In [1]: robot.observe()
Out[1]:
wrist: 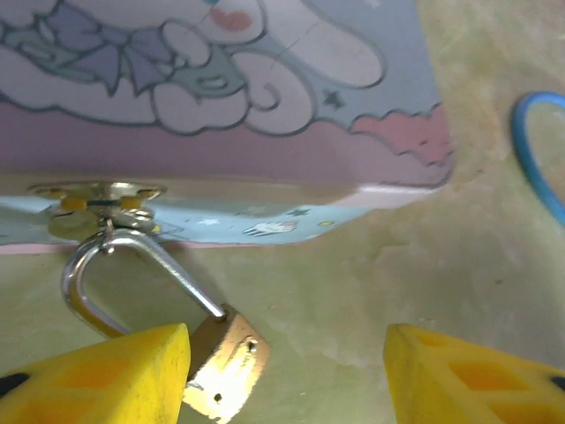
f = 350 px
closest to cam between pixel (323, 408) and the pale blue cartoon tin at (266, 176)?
Should be the pale blue cartoon tin at (266, 176).
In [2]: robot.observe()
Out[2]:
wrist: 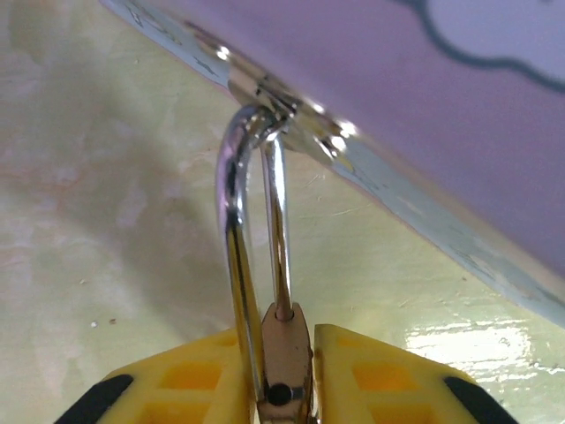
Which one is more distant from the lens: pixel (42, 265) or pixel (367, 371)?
Probably pixel (42, 265).
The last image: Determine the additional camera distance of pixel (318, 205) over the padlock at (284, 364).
It's 2.9 cm deeper.
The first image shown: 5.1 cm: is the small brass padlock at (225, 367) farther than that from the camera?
yes
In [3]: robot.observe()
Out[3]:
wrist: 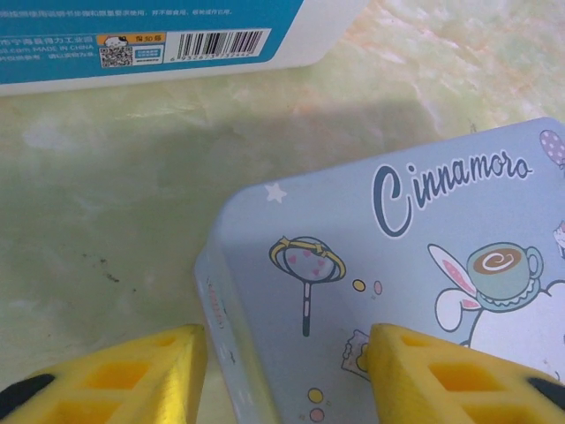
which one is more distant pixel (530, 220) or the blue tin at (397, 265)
I think pixel (530, 220).
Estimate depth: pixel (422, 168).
Maybe 12.0 cm.
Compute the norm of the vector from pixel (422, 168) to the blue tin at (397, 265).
It's about 3.8 cm.
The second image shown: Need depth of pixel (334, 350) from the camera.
7.5 cm from the camera.
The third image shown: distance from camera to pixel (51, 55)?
It's 12.8 cm away.
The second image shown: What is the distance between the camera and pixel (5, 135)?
It's roughly 11.0 cm from the lens.
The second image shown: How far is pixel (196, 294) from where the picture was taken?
10.6 cm or so.
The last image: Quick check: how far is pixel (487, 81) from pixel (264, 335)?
Somewhere around 29.9 cm.
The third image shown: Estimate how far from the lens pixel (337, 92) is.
Looks like 21.9 cm.
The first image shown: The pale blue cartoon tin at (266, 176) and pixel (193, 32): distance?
Somewhere around 3.4 cm.
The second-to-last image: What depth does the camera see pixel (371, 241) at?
Close to 10.1 cm.
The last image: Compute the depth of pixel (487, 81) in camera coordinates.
I'd say 28.5 cm.
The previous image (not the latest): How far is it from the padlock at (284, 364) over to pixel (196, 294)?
~4.3 cm
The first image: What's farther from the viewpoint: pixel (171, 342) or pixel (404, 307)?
Pixel (404, 307).
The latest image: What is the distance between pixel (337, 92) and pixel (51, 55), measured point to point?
My estimate is 15.2 cm.
